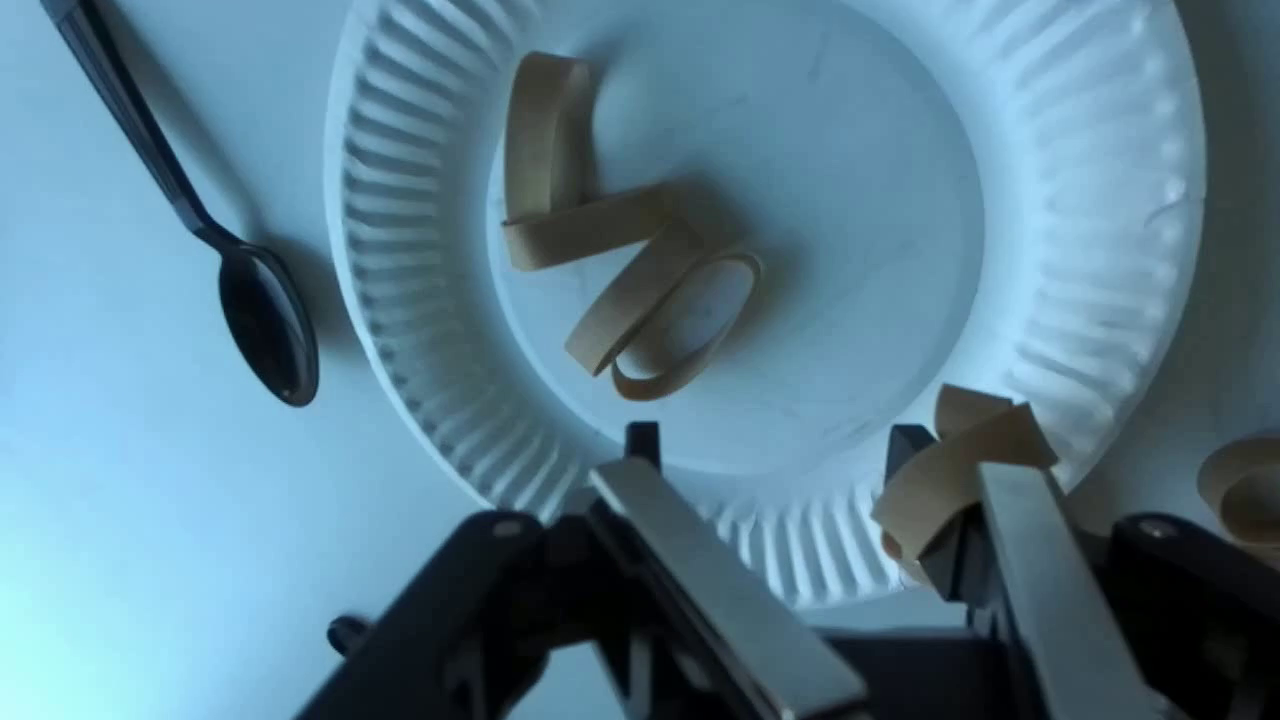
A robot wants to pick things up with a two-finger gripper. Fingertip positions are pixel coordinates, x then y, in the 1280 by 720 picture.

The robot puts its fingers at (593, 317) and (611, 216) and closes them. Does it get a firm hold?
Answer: No

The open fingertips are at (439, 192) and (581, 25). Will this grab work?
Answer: No

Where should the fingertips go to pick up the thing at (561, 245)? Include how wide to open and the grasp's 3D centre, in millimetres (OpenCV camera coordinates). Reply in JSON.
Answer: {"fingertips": [[536, 302], [693, 165]], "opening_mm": 64, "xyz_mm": [-9, -36, 210]}

